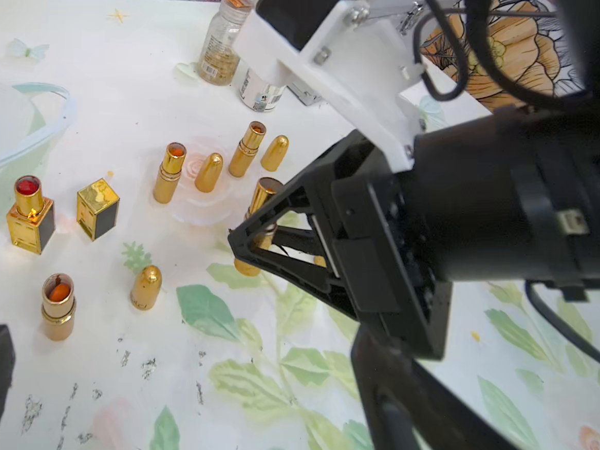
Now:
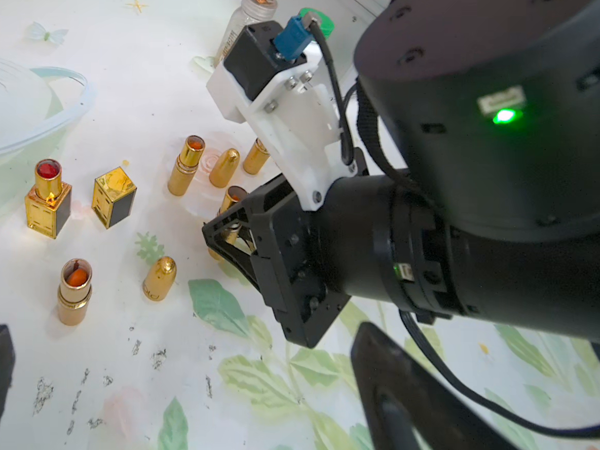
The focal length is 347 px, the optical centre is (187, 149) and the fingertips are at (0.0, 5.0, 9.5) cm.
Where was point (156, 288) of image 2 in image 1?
[143, 298]
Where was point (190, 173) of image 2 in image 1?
[174, 180]
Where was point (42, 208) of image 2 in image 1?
[25, 224]
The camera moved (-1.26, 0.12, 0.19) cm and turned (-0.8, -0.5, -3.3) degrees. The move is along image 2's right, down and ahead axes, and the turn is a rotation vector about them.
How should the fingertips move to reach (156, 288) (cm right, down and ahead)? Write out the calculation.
Match in image 1: (143, 298)
Lens distortion: small
Corrected for the turn = (143, 298) rotated by (0.8, 0.5, 3.3) degrees = (138, 289)
Disparity in x = 138 - 156 = -18 px
Pixels from centre = 138 - 187 = -49 px
Depth = (focal length · move right - pixels from centre · move ahead) / disparity = (347 · (-1.26) - (-49) · 0.19) / (-18) = (-437.22 - (-9.31)) / (-18) = -427.91 / (-18) = 23.8 cm
Right of the camera ≈ -2.1 cm
Down from the camera ≈ 9.0 cm
From the fingertips = (right, down, depth) - fingertips = (-2.1, 9.0, 23.8) - (0.0, 5.0, 9.5) = (-2.1, 4.0, 14.3) cm
Between the fingers? no
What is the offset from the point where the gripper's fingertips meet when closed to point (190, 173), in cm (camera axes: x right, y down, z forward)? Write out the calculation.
Match in image 1: (174, 180)
Lens distortion: small
Corrected for the turn = (174, 180) rotated by (0.8, 0.5, 3.3) degrees = (175, 174)
Disparity in x = 175 - 190 = -15 px
Pixels from centre = 175 - 187 = -12 px
Depth = (focal length · move right - pixels from centre · move ahead) / disparity = (347 · (-1.26) - (-12) · 0.19) / (-15) = (-437.22 - (-2.28)) / (-15) = -434.94 / (-15) = 29.0 cm
Right of the camera = (x - centre x) · depth / focal length = (190 - 187) · 29.0 / 347 = 0.3 cm
Down from the camera = (y - centre y) · depth / focal length = (173 - 149) · 29.0 / 347 = 2.0 cm
From the fingertips = (right, down, depth) - fingertips = (0.3, 2.0, 29.0) - (0.0, 5.0, 9.5) = (0.3, -3.0, 19.5) cm
Between the fingers? no
